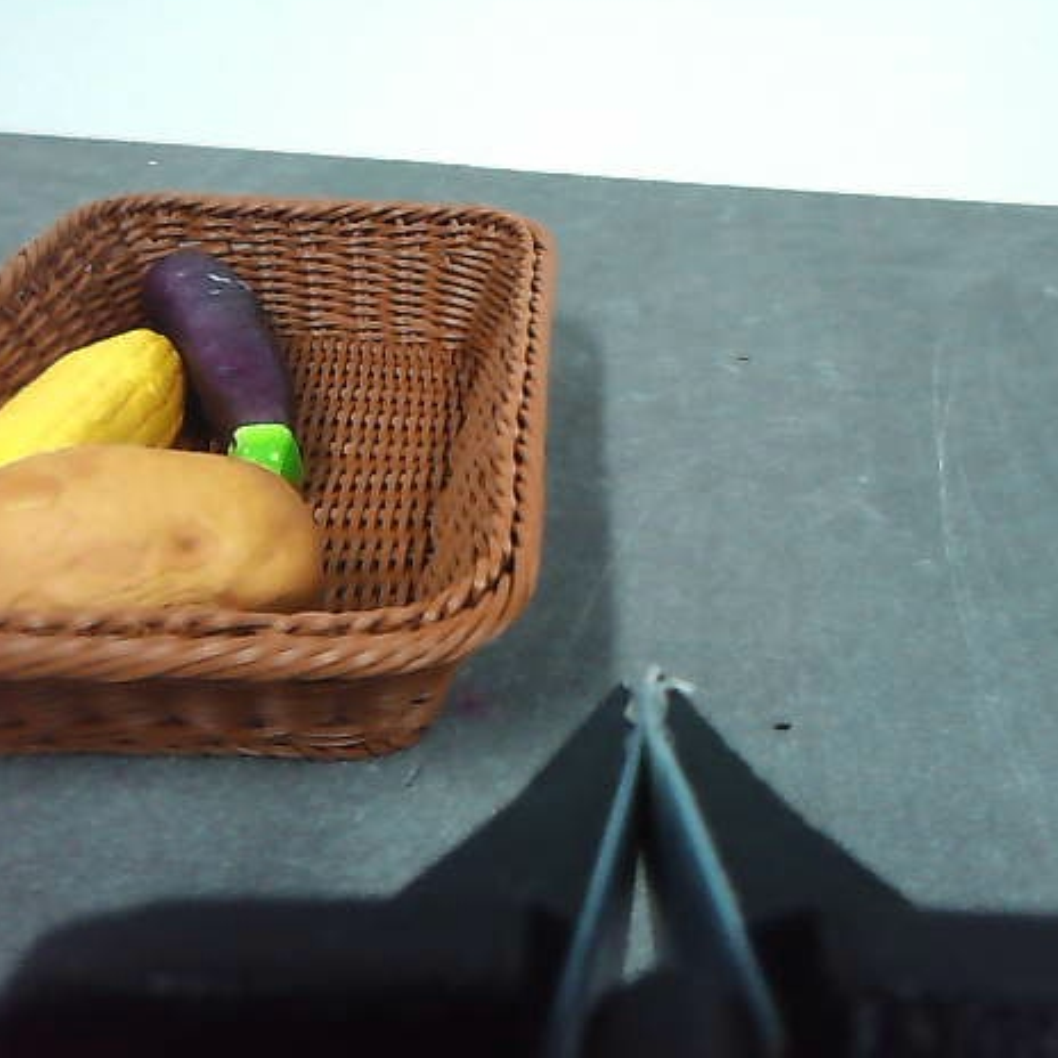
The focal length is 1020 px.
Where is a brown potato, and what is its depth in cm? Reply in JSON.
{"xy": [112, 536], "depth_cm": 23.7}
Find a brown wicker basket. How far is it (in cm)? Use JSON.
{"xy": [420, 361], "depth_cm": 44.2}
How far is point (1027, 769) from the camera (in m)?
0.289
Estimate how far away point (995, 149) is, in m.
0.705
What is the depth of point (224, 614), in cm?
22.0
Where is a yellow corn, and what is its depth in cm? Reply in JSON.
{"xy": [64, 416], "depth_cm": 29.8}
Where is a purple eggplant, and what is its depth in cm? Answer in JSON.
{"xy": [220, 352], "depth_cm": 35.5}
